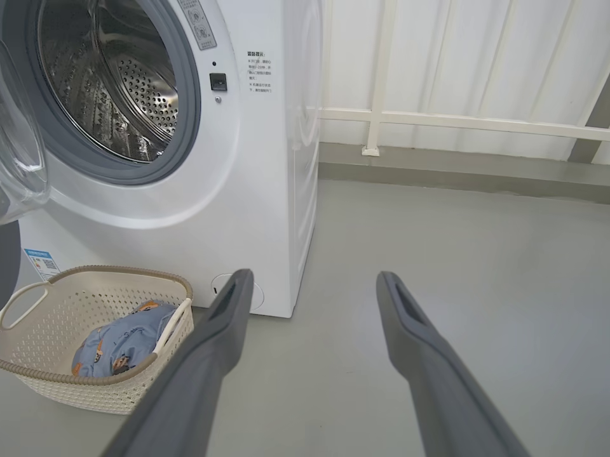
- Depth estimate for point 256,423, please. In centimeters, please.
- roughly 48.4cm
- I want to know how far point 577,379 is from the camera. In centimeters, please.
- roughly 54.6cm
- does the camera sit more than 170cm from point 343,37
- no
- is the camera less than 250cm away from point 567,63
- yes
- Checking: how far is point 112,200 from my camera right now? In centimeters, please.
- roughly 54.6cm
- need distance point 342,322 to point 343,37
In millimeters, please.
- roughly 967mm
